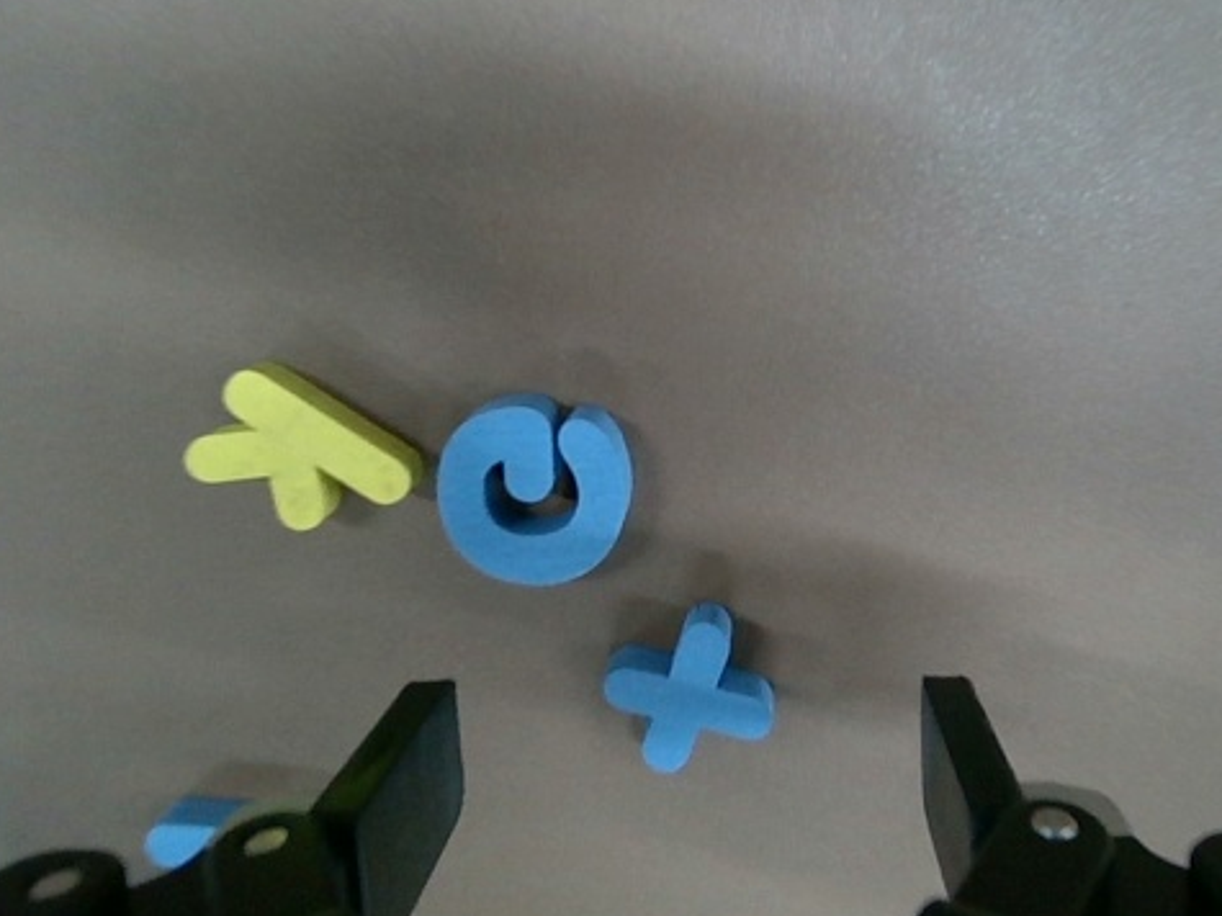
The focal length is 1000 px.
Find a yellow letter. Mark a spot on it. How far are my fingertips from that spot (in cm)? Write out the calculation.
Where the fingertips would meet: at (688, 719), depth ≈ 16.4 cm
Yellow letter: at (302, 451), depth ≈ 16.2 cm
Forward = object depth - fingertip depth = 16.2 - 16.4 = -0.2 cm
Right of the fingertips ≈ -6.3 cm
Down from the fingertips ≈ -4.4 cm
Distance = √(forward² + right² + down²) = √((-0.2)² + (-6.3)² + (-4.4)²) = 7.7 cm
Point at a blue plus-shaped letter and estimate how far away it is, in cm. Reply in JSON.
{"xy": [688, 685], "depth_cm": 17.1}
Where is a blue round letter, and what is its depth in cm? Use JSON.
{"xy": [531, 487], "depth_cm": 16.4}
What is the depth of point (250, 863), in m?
0.106
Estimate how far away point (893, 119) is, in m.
0.157
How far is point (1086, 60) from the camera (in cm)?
15.5
